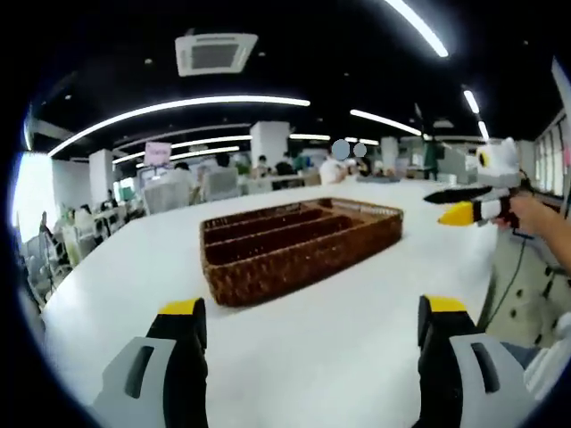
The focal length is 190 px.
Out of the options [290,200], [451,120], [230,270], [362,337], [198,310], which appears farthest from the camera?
[451,120]

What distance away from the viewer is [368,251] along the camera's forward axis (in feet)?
0.936

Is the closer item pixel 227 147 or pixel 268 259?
pixel 268 259

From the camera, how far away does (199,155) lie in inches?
174.02

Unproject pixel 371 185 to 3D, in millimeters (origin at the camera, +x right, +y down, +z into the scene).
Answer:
(453, -224, 1184)

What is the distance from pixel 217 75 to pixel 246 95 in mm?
826

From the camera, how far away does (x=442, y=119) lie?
328.2cm

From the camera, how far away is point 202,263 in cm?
18.6

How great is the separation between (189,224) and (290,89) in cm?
358.1

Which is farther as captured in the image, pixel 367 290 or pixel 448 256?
pixel 448 256

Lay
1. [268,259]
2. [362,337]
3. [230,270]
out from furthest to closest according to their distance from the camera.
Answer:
1. [268,259]
2. [230,270]
3. [362,337]

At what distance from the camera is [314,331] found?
0.150m

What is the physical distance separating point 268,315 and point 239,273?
0.054m

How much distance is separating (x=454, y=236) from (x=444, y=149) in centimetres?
509.3

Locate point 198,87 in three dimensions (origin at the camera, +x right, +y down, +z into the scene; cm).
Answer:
(-187.2, -235.6, 236.9)

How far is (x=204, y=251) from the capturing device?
0.223m

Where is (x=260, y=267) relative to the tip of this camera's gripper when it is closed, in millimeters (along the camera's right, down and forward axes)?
(-43, 1, 73)

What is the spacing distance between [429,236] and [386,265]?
0.517ft

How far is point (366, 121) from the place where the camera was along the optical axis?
14.682 feet

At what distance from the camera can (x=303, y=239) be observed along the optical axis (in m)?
0.322

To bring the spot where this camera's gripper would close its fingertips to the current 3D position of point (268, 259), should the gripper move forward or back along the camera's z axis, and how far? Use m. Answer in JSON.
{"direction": "forward", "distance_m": 0.076}

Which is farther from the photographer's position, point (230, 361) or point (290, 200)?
point (290, 200)

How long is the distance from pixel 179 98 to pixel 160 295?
3.979m

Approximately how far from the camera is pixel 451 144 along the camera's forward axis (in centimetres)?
346.3

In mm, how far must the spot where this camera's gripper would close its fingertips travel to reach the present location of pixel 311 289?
98

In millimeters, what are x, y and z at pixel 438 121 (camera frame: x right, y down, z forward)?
(3437, -2491, 3401)

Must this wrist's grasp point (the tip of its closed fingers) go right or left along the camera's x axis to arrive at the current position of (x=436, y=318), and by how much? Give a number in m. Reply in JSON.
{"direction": "right", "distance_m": 0.065}
